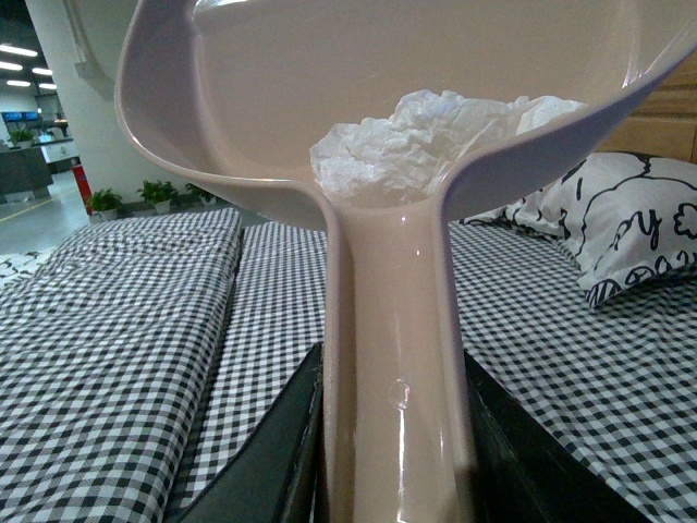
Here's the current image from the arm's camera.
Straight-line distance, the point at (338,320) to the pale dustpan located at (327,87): 14.4 cm.
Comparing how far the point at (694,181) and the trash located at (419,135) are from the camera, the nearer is the trash located at (419,135).
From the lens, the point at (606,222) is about 76.1 cm away.
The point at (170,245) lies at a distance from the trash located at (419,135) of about 105.9 cm.
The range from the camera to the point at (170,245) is 109.5 cm.
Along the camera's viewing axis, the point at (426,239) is 10.1 cm out.
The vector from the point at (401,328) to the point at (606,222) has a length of 80.7 cm.
